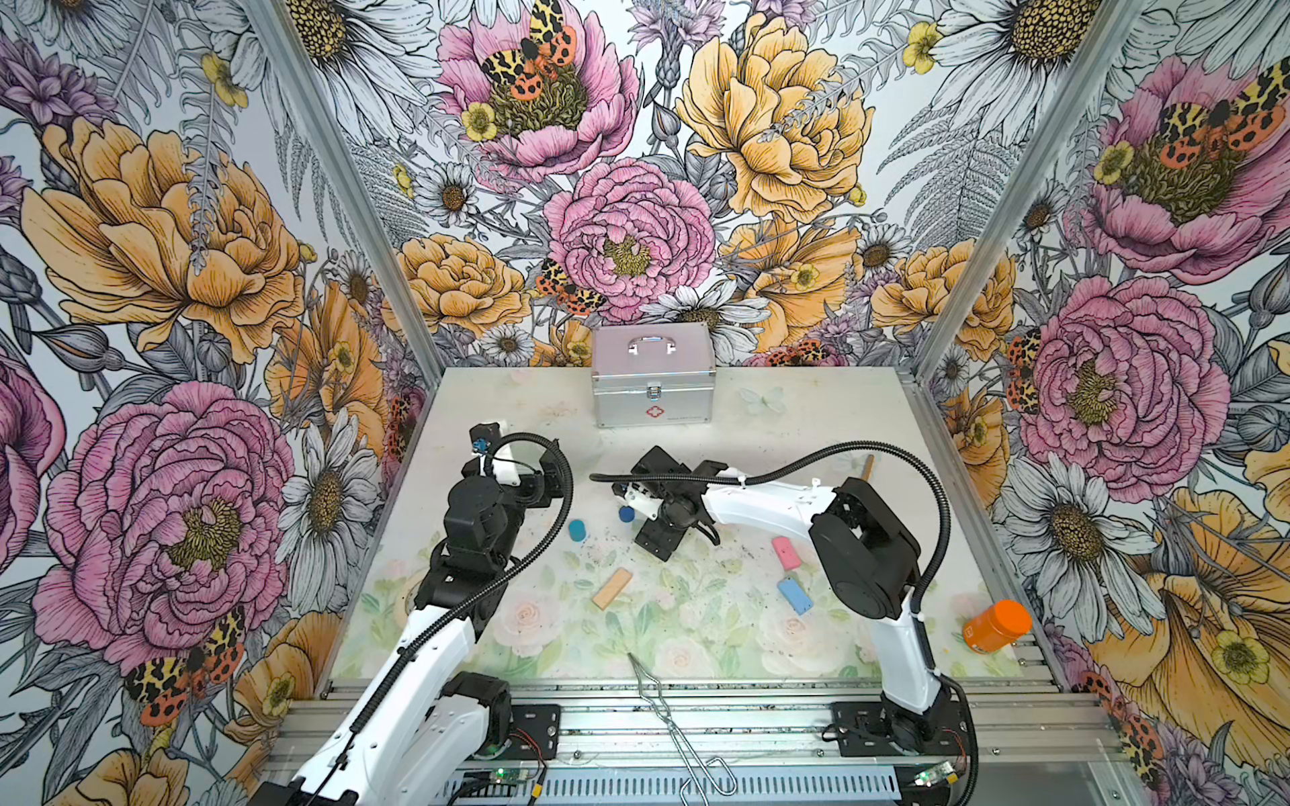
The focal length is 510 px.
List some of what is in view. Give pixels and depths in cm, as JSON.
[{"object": "natural wood block", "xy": [608, 592], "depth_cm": 87.6}, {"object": "blue rectangular block", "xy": [802, 606], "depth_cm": 85.6}, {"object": "metal wire tongs", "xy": [714, 769], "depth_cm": 72.5}, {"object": "silver aluminium case", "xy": [650, 377], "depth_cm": 103.5}, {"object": "orange plastic bottle", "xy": [998, 626], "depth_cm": 76.7}, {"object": "aluminium rail frame", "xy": [1016, 727], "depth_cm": 78.4}]
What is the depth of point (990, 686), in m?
0.827
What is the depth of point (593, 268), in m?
1.052
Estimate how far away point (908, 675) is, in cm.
61.5
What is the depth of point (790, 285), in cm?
109.3
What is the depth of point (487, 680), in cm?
68.2
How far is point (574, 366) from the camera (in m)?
1.254
